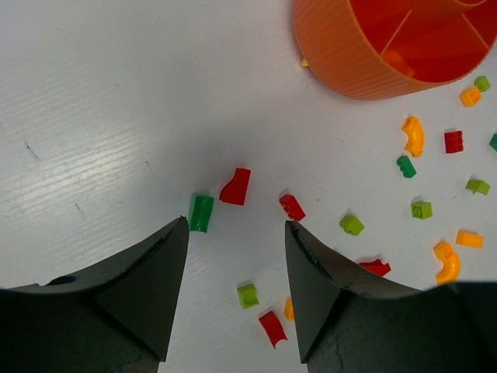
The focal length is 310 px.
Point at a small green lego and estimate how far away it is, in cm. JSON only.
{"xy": [351, 224], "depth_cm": 30.1}
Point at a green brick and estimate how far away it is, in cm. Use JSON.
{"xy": [475, 186], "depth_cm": 35.3}
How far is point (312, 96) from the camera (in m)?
0.292
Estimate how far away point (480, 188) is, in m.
0.350
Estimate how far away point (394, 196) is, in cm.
33.1
